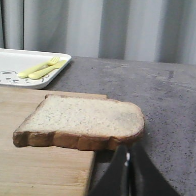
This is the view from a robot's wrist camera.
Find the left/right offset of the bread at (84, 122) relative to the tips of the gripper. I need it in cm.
Left by 5.4 centimetres
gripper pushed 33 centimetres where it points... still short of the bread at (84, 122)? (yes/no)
No
